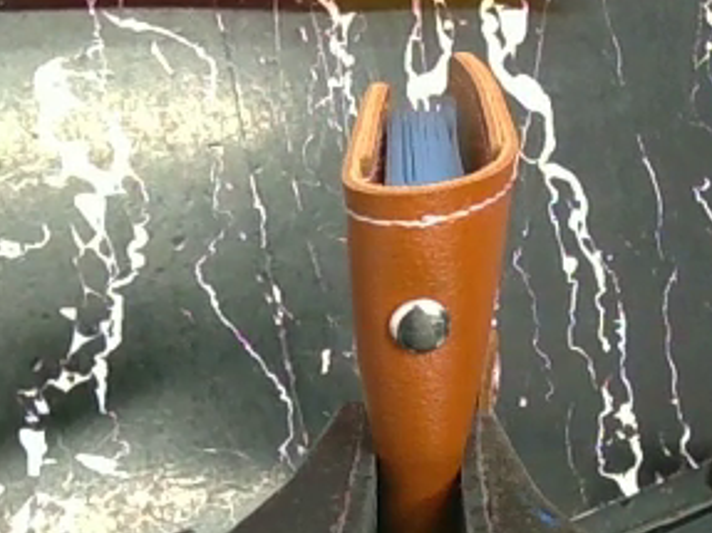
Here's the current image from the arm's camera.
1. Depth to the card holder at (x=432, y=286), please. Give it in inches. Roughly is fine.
4 inches
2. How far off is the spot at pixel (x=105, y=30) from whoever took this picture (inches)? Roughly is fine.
12 inches
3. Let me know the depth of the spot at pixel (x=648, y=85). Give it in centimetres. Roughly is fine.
42 centimetres
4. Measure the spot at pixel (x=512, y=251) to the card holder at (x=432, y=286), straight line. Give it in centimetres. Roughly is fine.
28 centimetres
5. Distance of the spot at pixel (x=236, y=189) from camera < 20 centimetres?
no
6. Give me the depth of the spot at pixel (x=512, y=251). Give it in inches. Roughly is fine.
15 inches
